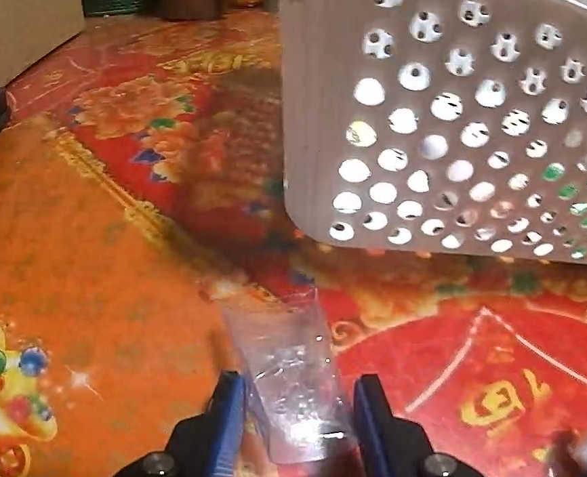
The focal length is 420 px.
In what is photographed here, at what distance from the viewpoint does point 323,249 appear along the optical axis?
18.5 cm

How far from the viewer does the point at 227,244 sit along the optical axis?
0.184 m

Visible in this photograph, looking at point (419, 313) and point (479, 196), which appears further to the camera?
point (419, 313)

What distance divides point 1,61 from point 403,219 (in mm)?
383

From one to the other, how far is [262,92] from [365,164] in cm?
18.3

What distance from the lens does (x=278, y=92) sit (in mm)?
293

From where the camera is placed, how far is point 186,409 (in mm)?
129

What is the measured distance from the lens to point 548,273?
0.599 ft

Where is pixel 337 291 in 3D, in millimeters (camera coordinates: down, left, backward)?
(21, -18, -169)

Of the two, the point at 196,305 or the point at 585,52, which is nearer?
the point at 585,52

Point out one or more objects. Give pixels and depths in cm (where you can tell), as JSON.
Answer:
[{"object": "clear plastic bag", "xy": [292, 383]}, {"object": "white perforated basket", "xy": [512, 118], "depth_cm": 11.2}]

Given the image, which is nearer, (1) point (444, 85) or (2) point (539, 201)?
(1) point (444, 85)

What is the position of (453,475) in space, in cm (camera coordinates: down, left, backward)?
(4.7, -3.2, -6.9)

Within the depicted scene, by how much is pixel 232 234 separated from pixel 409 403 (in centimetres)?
10.5

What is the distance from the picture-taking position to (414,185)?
139 mm

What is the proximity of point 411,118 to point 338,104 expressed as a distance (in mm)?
22

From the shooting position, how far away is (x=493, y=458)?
0.391 ft

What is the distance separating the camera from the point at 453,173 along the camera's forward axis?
0.133 meters
